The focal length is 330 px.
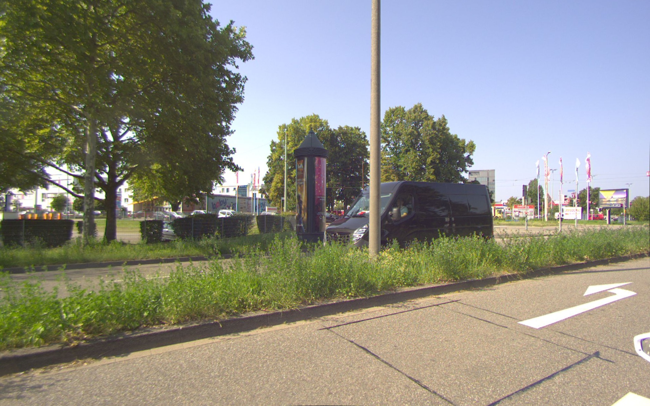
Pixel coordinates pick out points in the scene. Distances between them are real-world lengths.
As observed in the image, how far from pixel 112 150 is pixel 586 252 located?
21.1 metres

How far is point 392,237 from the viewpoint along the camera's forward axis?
7.49 m

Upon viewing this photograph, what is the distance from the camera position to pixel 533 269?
7.64 meters

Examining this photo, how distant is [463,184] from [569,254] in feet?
234

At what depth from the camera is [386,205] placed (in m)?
11.4

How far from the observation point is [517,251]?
7.41m

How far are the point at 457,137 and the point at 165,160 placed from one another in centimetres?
6453

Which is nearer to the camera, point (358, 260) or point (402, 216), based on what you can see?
point (358, 260)

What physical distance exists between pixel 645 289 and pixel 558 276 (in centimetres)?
141

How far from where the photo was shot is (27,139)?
525 inches

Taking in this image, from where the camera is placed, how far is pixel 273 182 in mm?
76961

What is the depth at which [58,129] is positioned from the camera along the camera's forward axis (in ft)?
51.7

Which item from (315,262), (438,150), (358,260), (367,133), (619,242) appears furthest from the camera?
(438,150)

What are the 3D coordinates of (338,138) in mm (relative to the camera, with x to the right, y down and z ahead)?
(2480, -14460, 75365)

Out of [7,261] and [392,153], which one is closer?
[7,261]

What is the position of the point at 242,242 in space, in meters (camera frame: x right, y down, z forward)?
(-3.28, 1.38, 12.89)

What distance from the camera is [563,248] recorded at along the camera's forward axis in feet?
28.9

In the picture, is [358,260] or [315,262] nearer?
[358,260]

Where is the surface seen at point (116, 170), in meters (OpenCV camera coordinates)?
(-15.19, -2.42, 23.97)

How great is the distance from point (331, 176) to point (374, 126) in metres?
65.0

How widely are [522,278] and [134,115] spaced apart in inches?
656

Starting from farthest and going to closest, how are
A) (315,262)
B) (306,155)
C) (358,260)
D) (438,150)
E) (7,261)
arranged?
(438,150) > (306,155) > (7,261) > (315,262) > (358,260)

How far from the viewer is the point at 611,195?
51712 mm
